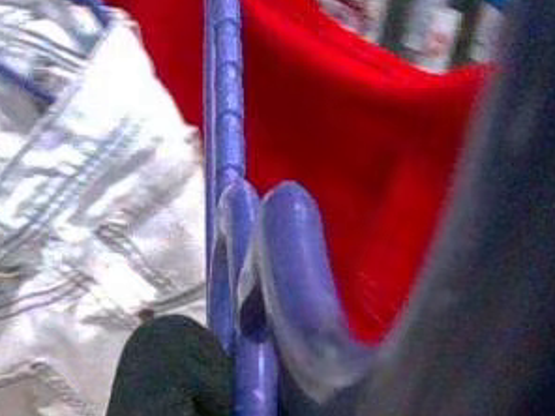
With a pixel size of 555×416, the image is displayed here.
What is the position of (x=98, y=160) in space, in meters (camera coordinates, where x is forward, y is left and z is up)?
(0.320, 0.076, 0.020)

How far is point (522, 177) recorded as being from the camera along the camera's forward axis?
0.06 meters

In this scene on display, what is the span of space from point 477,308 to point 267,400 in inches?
0.92

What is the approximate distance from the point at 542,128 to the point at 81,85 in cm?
26.8

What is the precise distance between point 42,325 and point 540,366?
0.34m

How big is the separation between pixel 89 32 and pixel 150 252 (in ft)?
0.38

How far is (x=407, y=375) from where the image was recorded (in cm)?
6.7

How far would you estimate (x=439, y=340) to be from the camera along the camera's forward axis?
6.5 cm

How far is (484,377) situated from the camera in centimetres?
6.2

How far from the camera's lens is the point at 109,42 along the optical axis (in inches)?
12.22

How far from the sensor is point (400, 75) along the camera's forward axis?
383mm

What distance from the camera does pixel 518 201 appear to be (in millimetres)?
61

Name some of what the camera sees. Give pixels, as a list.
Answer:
- hanger (218, 72)

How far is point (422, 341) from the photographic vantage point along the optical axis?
66mm

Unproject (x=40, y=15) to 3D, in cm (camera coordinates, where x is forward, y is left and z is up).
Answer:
(39.3, 12.3, 9.9)
